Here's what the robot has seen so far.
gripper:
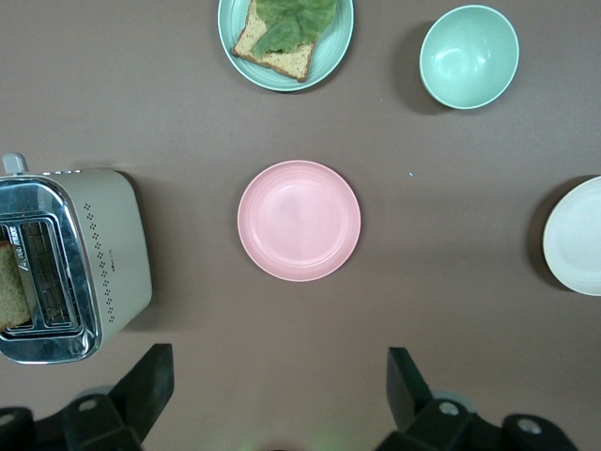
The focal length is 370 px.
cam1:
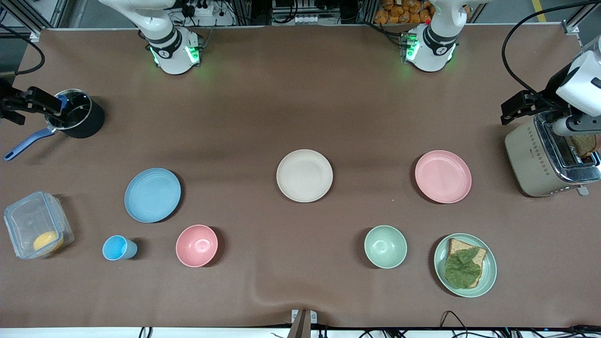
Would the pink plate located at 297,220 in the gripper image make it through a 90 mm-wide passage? no
